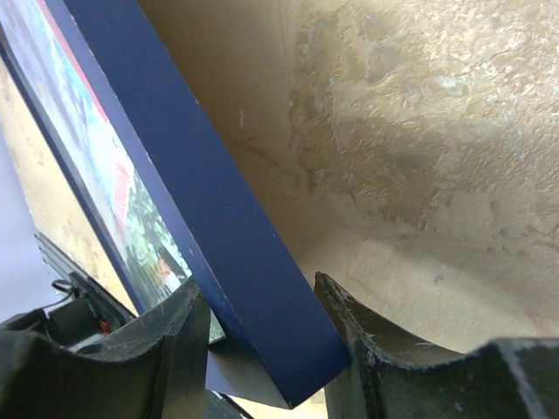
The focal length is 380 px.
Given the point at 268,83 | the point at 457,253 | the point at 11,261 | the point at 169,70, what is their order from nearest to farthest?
the point at 169,70 → the point at 457,253 → the point at 268,83 → the point at 11,261

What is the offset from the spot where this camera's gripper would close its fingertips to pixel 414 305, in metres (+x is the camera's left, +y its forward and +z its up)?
(-0.063, 0.016, -0.014)

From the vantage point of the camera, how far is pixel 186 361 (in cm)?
6.8

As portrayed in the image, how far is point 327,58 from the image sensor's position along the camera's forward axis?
6.07 inches

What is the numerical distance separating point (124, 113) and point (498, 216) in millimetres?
123

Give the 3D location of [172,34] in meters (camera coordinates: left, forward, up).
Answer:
(0.063, 0.221, 0.102)

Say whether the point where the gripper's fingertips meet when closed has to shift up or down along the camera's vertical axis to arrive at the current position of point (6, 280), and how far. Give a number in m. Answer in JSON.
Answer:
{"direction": "down", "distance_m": 0.113}

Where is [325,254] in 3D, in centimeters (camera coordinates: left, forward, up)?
(-2.3, 19.2, -2.3)

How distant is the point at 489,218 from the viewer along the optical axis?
130 mm

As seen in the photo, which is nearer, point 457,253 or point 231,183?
point 231,183

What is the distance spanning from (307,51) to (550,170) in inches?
3.92

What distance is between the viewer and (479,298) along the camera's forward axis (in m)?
0.142

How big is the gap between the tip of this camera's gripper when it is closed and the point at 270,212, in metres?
0.069

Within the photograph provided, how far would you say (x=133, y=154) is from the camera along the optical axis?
118 mm

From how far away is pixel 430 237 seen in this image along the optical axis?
149 mm

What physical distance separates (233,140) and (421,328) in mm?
135

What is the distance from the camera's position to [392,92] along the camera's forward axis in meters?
0.140

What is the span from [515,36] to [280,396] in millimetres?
118

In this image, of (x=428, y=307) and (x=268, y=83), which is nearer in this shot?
(x=428, y=307)

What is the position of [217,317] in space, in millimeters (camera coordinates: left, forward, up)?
(17, 104, -30)

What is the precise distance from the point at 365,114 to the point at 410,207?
0.133 ft

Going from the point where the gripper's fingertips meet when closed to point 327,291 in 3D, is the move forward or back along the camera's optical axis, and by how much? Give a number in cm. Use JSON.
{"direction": "back", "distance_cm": 3.2}

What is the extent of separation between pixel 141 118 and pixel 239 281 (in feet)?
0.177

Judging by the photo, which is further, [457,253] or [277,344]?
[457,253]

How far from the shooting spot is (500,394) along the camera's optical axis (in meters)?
0.031

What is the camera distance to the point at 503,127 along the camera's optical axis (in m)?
0.118

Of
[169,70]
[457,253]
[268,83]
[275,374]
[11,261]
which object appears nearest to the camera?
[275,374]
